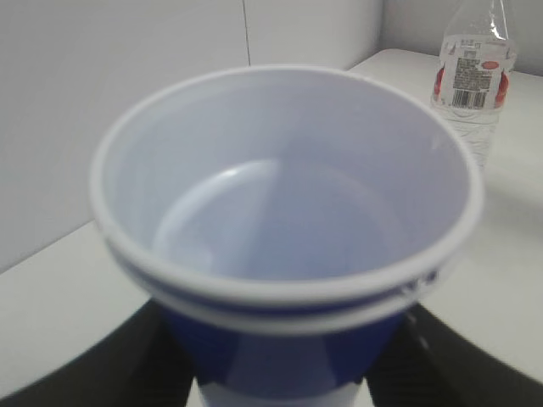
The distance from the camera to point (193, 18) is 43 centimeters.
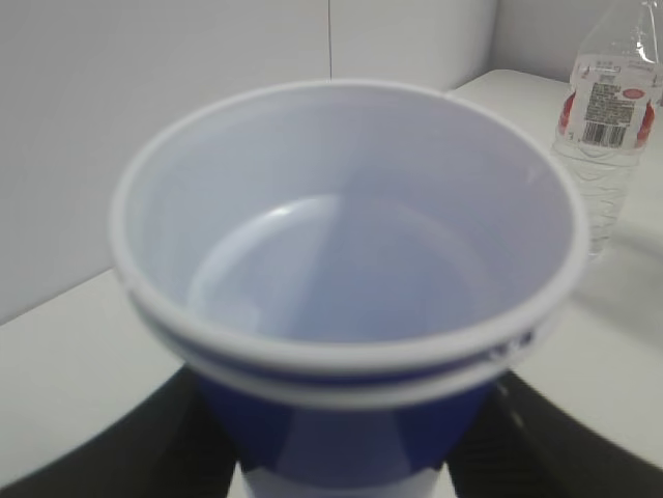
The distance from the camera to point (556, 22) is 71 centimeters.
